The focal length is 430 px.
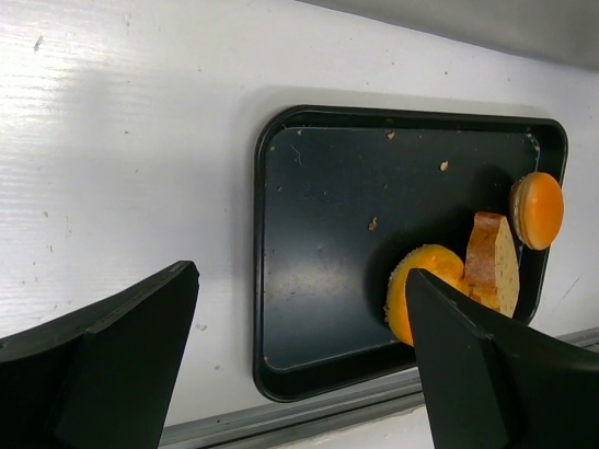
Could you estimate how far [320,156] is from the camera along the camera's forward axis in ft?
1.106

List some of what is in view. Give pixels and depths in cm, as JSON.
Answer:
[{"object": "placemat", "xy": [426, 2], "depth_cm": 33.0}, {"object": "tray", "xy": [264, 232], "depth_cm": 32.2}]

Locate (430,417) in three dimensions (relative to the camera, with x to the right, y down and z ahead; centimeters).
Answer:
(3.7, 5.4, 11.7)

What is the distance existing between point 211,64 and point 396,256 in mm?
229

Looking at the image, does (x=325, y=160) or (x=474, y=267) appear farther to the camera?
(x=474, y=267)

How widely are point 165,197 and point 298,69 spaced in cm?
13.1

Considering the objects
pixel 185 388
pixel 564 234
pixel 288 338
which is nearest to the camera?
pixel 185 388

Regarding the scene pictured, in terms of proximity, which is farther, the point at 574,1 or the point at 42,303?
the point at 574,1

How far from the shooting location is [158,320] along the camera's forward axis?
0.115 meters

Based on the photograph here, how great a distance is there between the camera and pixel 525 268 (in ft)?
1.563

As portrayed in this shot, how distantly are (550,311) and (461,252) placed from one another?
207mm

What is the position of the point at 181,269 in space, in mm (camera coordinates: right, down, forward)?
(-37, 14, 136)

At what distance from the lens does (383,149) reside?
361 millimetres

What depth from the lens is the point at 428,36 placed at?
0.352 metres

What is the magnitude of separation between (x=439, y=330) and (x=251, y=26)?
0.251 metres

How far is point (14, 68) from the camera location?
9.54 inches

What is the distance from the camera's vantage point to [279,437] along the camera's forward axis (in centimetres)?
39.6

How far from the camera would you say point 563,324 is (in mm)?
560
